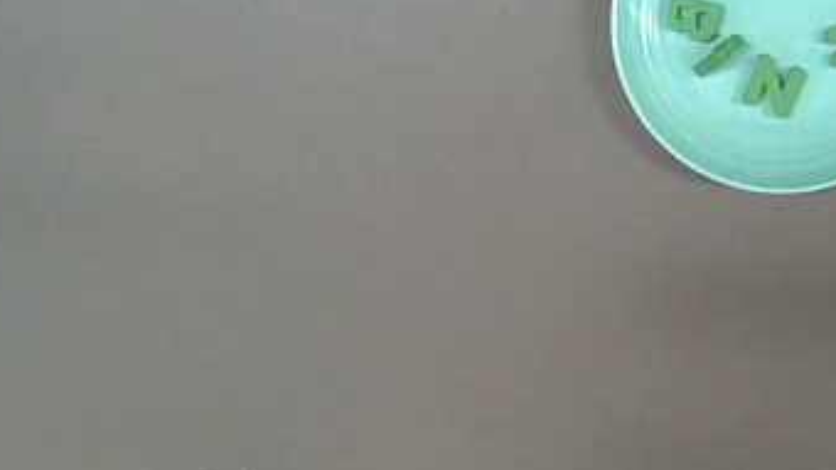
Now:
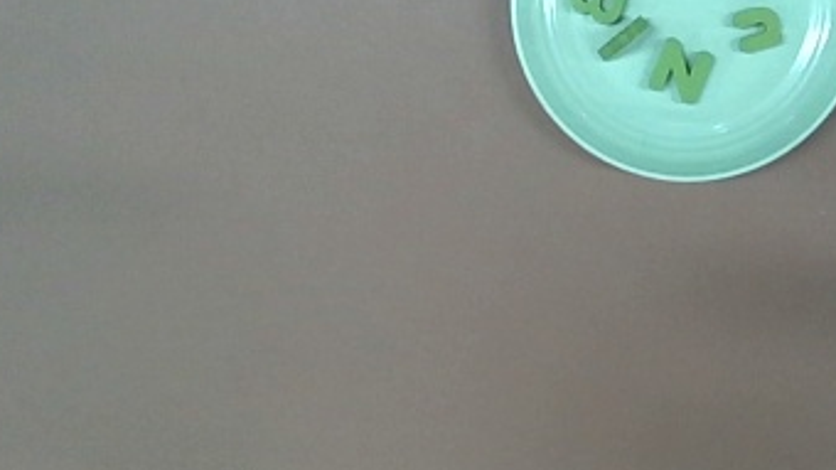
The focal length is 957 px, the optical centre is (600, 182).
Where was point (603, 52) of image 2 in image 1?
[698, 69]
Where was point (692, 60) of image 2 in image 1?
[784, 75]
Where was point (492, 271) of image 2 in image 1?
[587, 284]
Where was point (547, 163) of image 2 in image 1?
[641, 177]
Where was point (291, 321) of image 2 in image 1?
[388, 334]
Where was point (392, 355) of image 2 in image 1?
[487, 367]
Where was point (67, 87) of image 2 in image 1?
[171, 108]
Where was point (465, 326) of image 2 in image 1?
[560, 337]
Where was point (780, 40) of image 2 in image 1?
out of view
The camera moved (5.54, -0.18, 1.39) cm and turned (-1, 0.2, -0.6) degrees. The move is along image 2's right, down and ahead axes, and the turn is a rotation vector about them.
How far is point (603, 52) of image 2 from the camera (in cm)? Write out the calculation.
Same point in image 1: (698, 69)
Lens distortion: small
Without the rotation = (698, 69) rotated by (1, -0.2, 0.6) degrees = (696, 53)
Parallax in x = 696 − 603 = 93 px
Pixels from centre = 696 − 600 = 96 px
Depth = (focal length × move right − pixels from centre × move ahead) / parallax = (957 × 5.54 − 96 × 1.39) / 93 = (5301.78 − 133.44) / 93 = 5168.34 / 93 = 55.6 cm
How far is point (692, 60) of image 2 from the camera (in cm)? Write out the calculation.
Same point in image 1: (784, 75)
Lens distortion: small
Without the rotation = (784, 75) rotated by (1, -0.2, 0.6) degrees = (782, 60)
Parallax in x = 782 − 692 = 90 px
Pixels from centre = 782 − 600 = 182 px
Depth = (focal length × move right − pixels from centre × move ahead) / parallax = (957 × 5.54 − 182 × 1.39) / 90 = (5301.78 − 252.98) / 90 = 5048.8 / 90 = 56.1 cm
